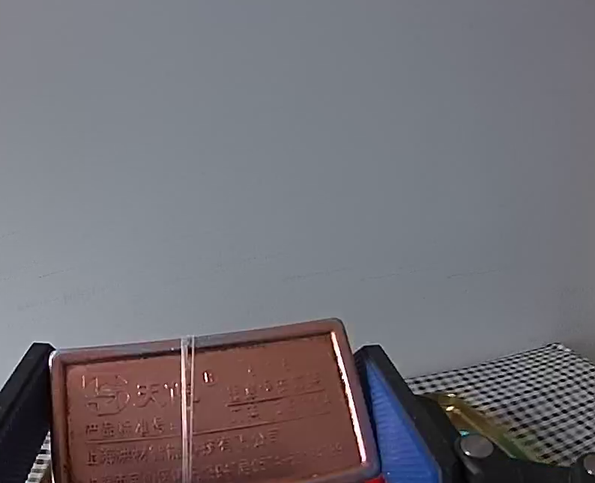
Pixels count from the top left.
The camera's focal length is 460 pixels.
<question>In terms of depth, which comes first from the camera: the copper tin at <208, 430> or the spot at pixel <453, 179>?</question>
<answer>The copper tin at <208, 430>.</answer>
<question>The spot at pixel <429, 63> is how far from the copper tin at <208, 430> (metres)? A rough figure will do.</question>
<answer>0.43 metres.</answer>
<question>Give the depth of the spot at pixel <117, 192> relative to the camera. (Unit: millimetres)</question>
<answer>359 millimetres.</answer>
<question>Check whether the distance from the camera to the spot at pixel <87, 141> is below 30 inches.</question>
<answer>Yes.</answer>
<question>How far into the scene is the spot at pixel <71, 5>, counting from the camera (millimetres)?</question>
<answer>325 millimetres.</answer>
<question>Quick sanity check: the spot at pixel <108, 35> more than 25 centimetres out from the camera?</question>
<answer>Yes.</answer>
